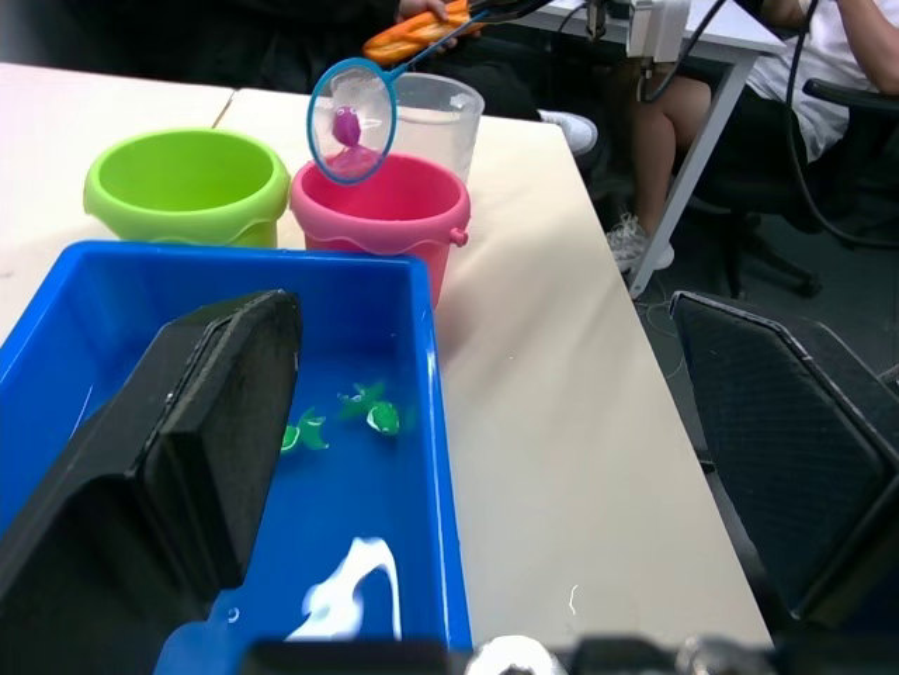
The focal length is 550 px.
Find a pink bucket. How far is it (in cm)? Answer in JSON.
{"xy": [408, 204], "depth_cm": 38.5}
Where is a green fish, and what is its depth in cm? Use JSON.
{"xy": [306, 432], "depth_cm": 28.5}
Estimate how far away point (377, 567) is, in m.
0.240
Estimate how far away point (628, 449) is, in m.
0.328
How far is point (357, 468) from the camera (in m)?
0.275
